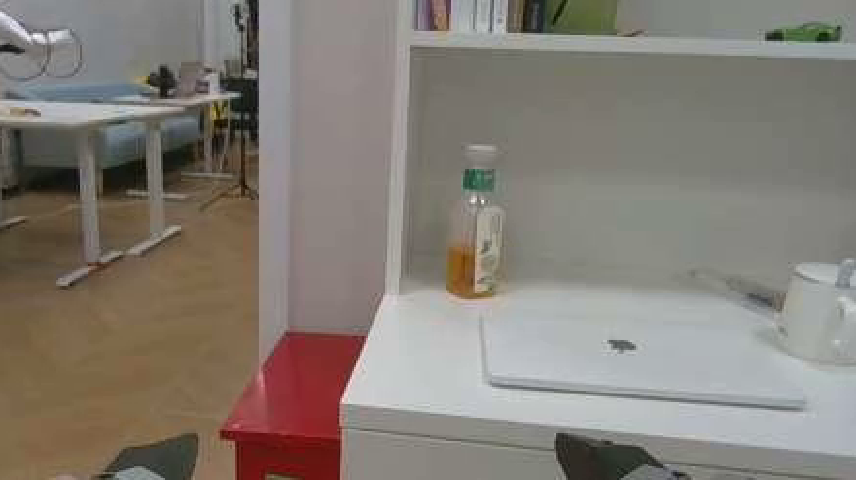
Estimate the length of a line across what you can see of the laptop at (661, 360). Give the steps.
True size ≈ 31.2 cm
Edges: (483, 347), (781, 370)
Apparent size = √((781 − 483)² + (370 − 347)²) = 299 px
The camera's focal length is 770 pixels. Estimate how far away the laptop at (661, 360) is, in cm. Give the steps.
Depth = focal length × true size / apparent size = 770 × 31.2 / 299 = 80.3 cm
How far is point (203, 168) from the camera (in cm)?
635.8
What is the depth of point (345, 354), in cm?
122.9
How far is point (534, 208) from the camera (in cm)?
121.0
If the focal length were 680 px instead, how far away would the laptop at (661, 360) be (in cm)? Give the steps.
Depth = focal length × true size / apparent size = 680 × 31.2 / 299 = 71.0 cm
